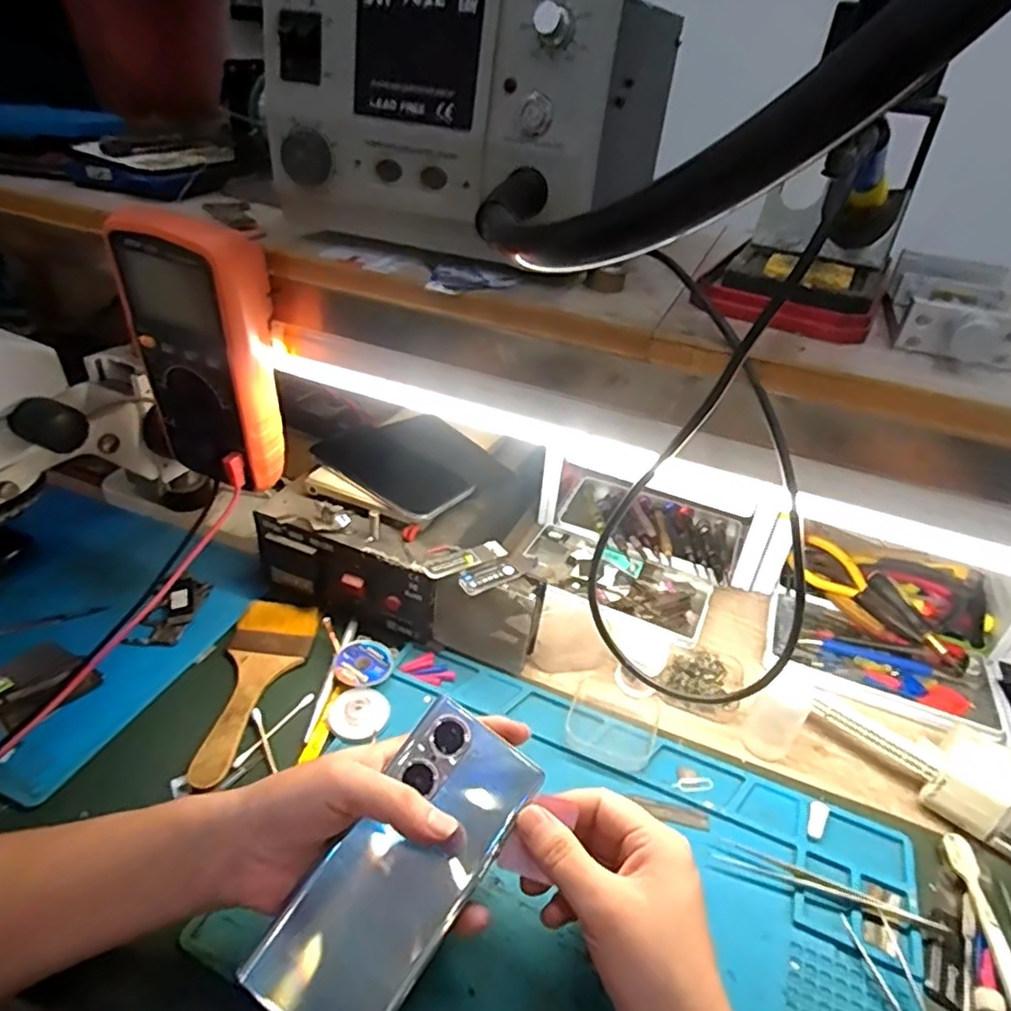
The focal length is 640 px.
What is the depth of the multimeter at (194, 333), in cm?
41.8
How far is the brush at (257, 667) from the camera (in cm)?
48.1
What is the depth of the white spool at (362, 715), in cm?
46.6
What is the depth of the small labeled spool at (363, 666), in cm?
50.0
